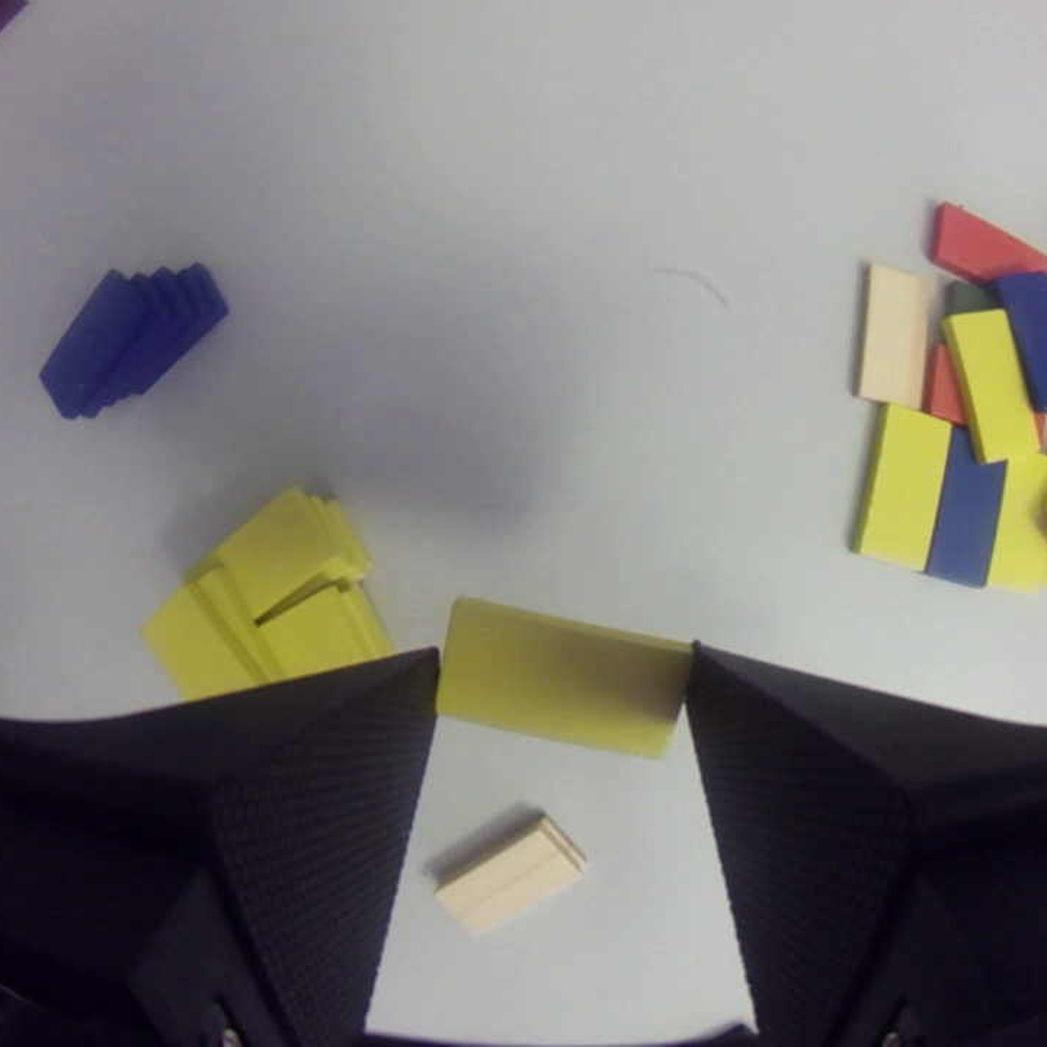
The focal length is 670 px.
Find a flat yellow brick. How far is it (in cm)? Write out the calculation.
Position in the image: (560, 700)
Opposite edges: (442, 655), (680, 703)
Span in the image = √((680 - 442)² + (703 - 655)²) = 243 px
Actual span ≈ 5.0 cm
Distance from the camera = focal length · actual span / span in the image = 670 · 5.0 / 243 = 13.8 cm
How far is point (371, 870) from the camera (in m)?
0.096
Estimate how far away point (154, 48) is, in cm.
19.2
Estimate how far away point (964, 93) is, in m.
0.172
